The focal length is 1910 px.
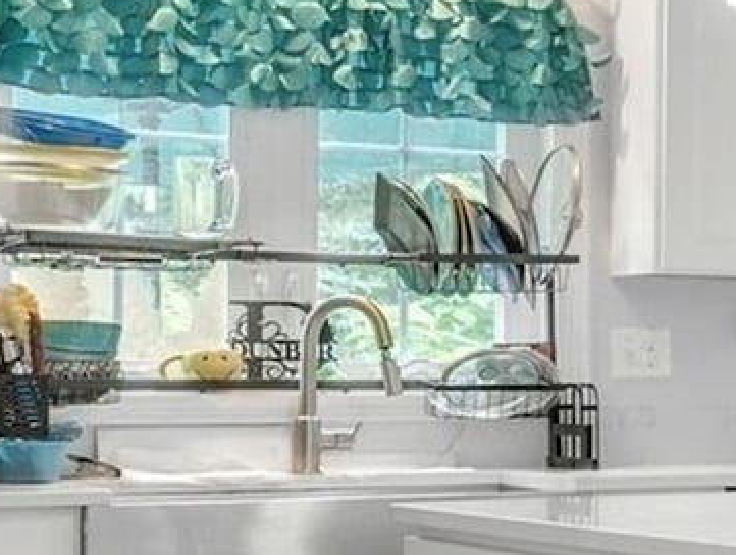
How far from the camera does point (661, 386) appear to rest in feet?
15.6

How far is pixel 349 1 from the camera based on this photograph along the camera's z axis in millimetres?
4331

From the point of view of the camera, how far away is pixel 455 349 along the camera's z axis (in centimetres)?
457

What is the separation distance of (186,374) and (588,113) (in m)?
1.17

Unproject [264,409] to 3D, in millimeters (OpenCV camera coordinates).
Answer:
(-230, 291, 4251)

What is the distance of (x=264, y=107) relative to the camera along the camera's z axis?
4.25m

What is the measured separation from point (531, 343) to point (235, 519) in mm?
1175

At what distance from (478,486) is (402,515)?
1449 mm

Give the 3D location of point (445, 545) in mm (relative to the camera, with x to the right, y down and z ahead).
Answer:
(102, 352, 2511)

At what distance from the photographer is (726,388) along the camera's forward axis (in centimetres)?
483

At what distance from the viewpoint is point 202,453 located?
4188 mm

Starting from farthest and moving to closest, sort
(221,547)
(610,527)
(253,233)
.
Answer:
1. (253,233)
2. (221,547)
3. (610,527)

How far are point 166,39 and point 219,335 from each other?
0.67 meters

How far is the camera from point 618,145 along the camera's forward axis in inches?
182

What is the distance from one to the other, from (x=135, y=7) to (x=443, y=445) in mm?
1234

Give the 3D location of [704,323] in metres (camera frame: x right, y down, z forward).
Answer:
(0.85, 0.12, 4.80)

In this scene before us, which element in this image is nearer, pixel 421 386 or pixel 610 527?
pixel 610 527

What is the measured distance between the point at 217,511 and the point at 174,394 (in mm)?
596

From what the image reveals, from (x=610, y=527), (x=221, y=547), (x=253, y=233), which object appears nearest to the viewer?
(x=610, y=527)

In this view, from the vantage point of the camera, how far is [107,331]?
4.00 m

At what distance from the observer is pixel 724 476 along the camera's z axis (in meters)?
4.29

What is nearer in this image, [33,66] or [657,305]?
[33,66]

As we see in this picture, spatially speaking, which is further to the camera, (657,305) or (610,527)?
(657,305)
